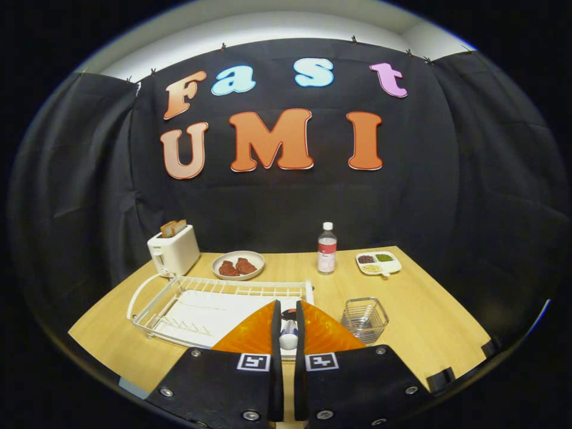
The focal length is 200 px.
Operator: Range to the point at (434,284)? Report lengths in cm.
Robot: From the lens, the point at (434,284) is about 44.3 cm away.
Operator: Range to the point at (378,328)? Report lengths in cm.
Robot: From the lens, the point at (378,328) is about 25.8 cm away.
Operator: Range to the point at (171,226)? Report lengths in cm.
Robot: From the lens, the point at (171,226) is about 60.3 cm away.
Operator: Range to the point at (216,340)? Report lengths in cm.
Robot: From the lens, the point at (216,340) is about 31.2 cm away.
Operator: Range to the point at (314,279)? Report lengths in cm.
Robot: From the lens, the point at (314,279) is about 58.7 cm away.
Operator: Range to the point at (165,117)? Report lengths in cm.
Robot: From the lens, the point at (165,117) is about 71.8 cm away.
